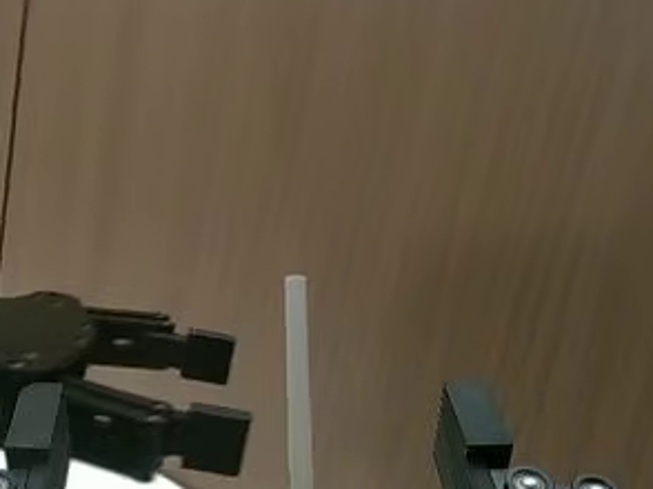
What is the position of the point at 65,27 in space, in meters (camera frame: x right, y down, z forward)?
(-0.260, -0.216, 0.853)

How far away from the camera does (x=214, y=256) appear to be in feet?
2.319

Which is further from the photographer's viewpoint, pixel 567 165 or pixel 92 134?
pixel 92 134

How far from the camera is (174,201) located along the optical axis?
740 millimetres

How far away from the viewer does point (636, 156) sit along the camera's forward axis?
1.652 feet

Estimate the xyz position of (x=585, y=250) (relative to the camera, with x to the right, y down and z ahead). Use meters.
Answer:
(0.145, 0.004, 0.522)

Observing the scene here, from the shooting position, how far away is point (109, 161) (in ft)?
2.623

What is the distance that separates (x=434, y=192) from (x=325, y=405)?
6.87 inches

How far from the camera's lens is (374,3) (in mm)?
604

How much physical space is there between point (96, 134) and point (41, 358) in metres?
0.591

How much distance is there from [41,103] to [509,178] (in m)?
0.540

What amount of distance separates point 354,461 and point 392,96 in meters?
0.253

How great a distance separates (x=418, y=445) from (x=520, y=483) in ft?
1.440

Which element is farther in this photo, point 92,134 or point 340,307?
point 92,134

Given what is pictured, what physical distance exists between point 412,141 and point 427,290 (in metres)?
0.098

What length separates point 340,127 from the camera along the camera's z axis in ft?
2.043

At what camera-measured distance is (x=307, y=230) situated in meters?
0.644

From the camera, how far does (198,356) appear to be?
323 mm

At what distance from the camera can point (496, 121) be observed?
1.809 ft

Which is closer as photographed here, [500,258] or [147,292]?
[500,258]

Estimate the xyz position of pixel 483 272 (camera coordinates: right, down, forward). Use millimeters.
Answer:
(95, 18, 560)
